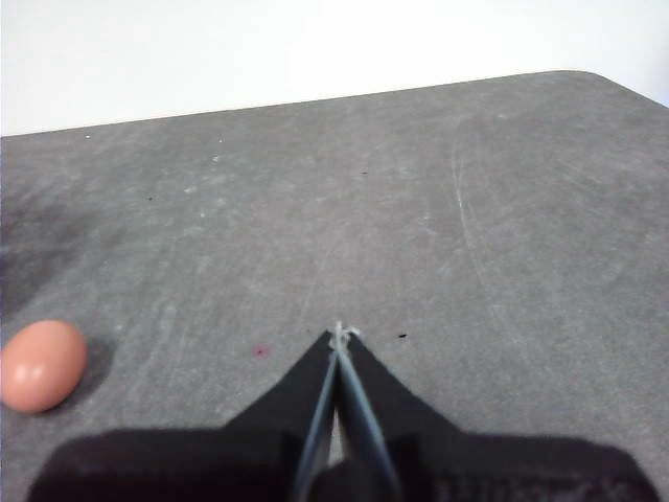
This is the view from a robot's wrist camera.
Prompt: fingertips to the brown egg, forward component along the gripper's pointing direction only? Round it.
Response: Approx. 12 cm.

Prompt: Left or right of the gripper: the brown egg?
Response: My answer: left.

